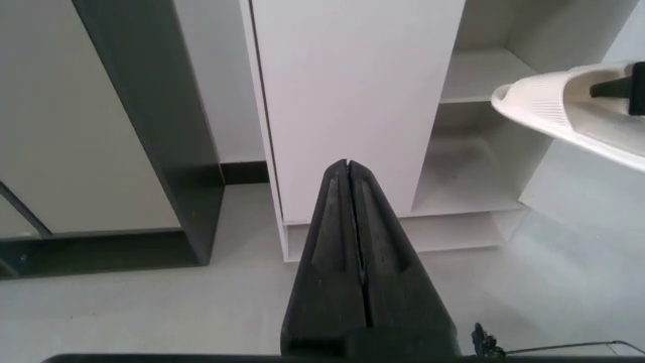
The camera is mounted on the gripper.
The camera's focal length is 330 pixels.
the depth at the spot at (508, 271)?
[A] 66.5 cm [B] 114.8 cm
A

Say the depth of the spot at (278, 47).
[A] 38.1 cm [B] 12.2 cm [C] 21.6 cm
A

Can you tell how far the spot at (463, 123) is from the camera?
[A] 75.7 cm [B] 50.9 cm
A

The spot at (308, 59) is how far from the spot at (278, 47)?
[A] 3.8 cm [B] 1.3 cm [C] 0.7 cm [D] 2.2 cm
A

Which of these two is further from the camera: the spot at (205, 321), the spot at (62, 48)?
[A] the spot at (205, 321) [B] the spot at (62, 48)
A

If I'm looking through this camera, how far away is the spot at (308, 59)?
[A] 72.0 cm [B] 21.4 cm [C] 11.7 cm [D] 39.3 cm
D

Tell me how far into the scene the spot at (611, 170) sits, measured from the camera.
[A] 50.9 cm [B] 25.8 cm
A

